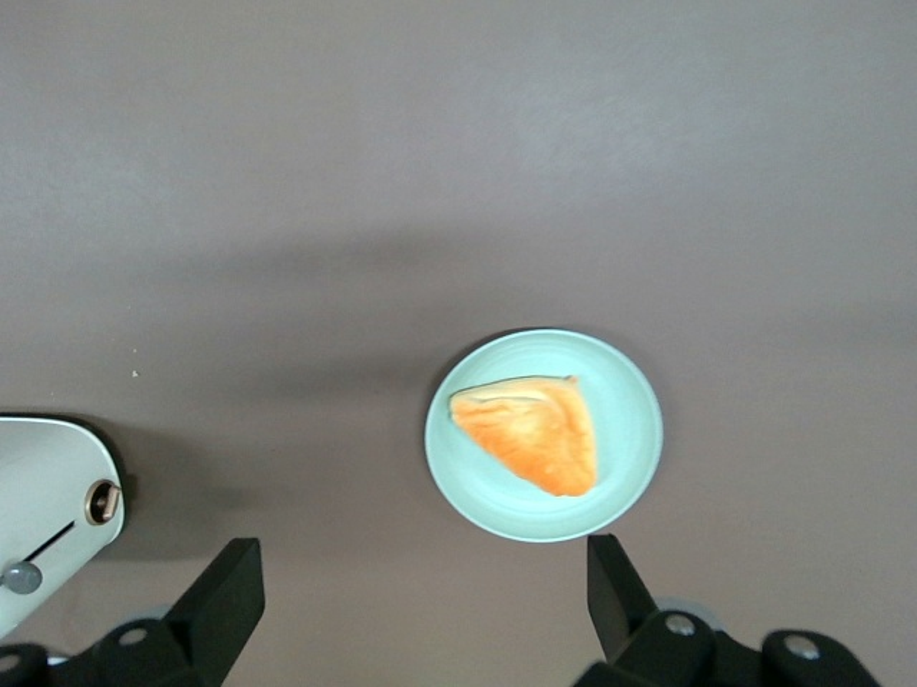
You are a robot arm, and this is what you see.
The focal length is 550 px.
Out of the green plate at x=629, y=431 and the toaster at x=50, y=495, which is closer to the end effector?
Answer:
closer: the green plate
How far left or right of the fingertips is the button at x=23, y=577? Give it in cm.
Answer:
Looks like 30.2 cm left.
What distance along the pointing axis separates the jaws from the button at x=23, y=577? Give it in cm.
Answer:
21.2 cm in the pointing direction.
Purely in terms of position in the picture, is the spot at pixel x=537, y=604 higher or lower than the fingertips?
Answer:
The spot at pixel x=537, y=604 is lower in the picture.
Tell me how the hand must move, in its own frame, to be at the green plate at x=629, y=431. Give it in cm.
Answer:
Move the gripper 15.2 cm right, 6.4 cm down and 32.2 cm forward.
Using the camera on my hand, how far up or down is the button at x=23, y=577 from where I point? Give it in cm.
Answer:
I'd say 13.9 cm down.
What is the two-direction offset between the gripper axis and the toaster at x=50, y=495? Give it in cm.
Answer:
The sideways and vertical offset from the gripper's axis to the toaster at x=50, y=495 is 32.1 cm left and 10.2 cm down.
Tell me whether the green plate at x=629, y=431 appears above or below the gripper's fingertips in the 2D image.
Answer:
In the 2D image, the green plate at x=629, y=431 is above the gripper's fingertips.
